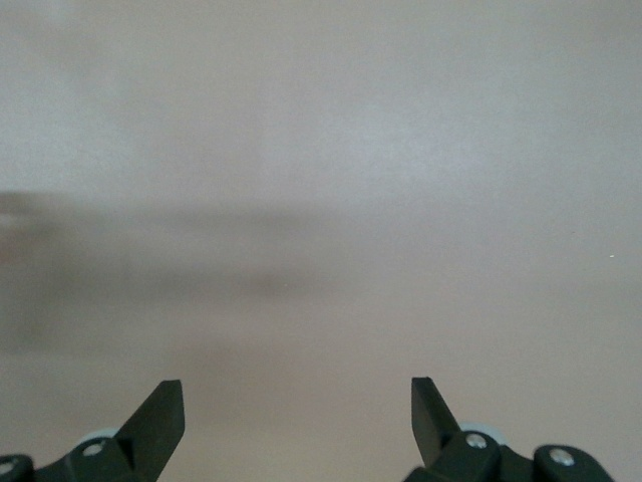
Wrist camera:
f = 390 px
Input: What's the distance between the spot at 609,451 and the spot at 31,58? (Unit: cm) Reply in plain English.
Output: Around 101.5 centimeters, point to point.
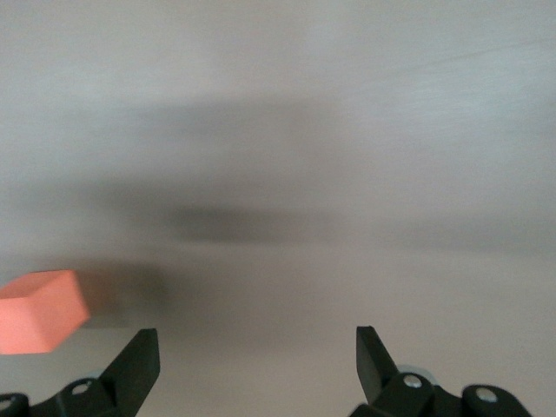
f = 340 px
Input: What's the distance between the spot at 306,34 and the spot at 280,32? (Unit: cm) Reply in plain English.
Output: Around 2.1 centimeters, point to point.
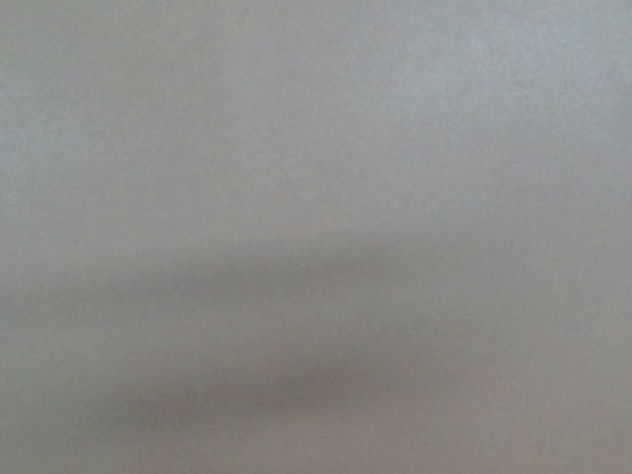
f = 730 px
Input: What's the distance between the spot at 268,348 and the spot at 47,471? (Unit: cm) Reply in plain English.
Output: Around 24.4 centimeters, point to point.
